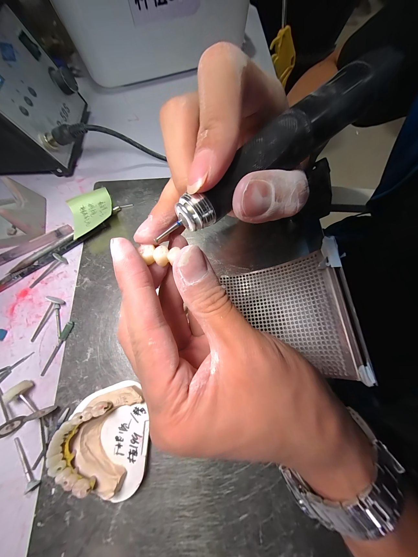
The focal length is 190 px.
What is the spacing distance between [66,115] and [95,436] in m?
0.382

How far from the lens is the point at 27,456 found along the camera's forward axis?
0.541 feet

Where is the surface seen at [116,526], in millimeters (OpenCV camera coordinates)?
(-71, 192, 150)

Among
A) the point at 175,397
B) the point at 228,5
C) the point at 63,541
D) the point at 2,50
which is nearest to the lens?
the point at 175,397

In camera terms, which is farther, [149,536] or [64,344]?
[64,344]

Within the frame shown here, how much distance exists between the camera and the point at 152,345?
0.080m

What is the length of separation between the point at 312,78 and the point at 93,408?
432mm

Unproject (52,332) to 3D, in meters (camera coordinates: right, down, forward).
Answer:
(-0.162, 0.056, 0.200)

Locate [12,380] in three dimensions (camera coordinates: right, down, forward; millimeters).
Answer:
(-188, 98, 185)

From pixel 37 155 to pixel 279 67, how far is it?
49.5cm

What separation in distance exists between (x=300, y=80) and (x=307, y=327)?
316 millimetres

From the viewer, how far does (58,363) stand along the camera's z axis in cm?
19.0

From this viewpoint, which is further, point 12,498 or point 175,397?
point 12,498

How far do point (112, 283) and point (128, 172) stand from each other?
0.163m

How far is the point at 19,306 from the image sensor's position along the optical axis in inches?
8.24

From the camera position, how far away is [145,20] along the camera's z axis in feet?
0.895

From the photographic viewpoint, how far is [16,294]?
8.40 inches

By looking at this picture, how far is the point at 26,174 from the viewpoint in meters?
0.267

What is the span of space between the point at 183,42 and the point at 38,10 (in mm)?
306

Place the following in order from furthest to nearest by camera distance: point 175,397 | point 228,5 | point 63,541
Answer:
1. point 228,5
2. point 63,541
3. point 175,397

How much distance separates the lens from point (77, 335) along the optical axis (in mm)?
198

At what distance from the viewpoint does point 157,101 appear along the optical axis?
12.66 inches

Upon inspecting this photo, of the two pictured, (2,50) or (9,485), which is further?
(2,50)
